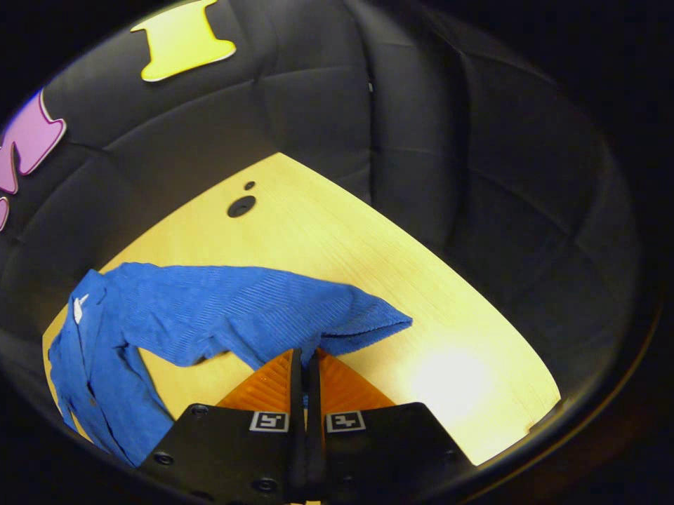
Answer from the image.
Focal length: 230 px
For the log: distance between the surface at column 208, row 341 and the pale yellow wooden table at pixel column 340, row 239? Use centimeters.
About 19 cm, straight-line.
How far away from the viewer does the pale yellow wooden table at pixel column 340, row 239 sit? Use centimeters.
Depth: 25 cm.
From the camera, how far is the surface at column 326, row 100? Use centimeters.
Roughly 41 cm from the viewpoint.
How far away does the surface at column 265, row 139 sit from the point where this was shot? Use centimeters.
Estimated at 41 cm.
